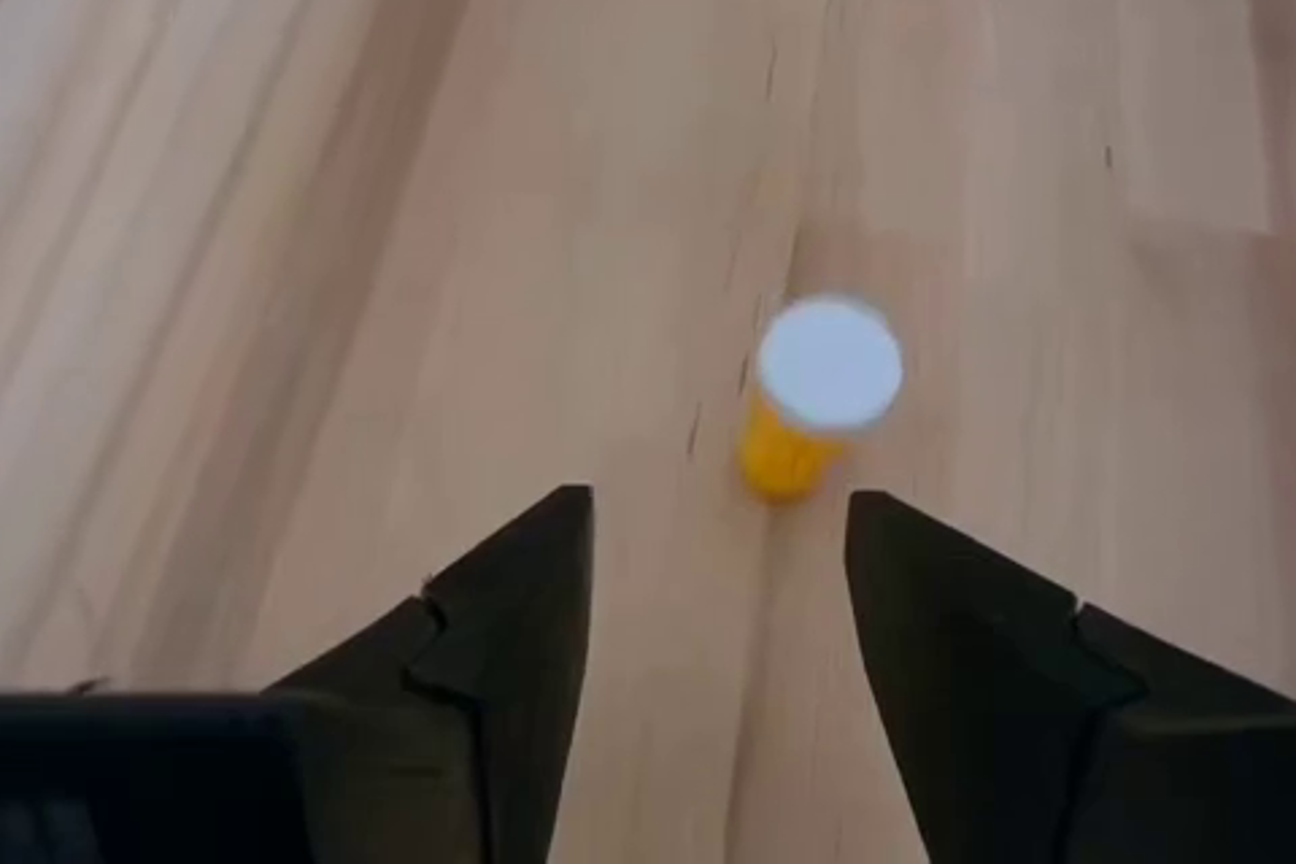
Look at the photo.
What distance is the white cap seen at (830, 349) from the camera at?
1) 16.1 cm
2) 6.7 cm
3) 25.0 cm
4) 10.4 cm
1
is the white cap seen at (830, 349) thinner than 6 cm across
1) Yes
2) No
1
